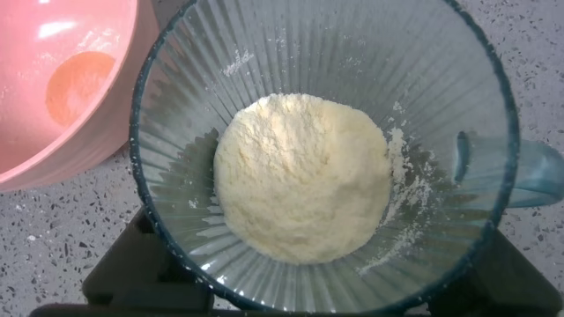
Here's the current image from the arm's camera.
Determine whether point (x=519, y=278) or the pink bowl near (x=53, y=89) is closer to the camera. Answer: point (x=519, y=278)
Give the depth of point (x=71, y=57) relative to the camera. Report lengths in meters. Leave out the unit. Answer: 0.188
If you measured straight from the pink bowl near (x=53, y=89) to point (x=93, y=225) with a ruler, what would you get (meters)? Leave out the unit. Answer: 0.094
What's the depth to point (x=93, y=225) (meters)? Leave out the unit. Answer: 0.172
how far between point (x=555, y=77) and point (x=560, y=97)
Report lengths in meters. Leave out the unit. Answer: 0.012
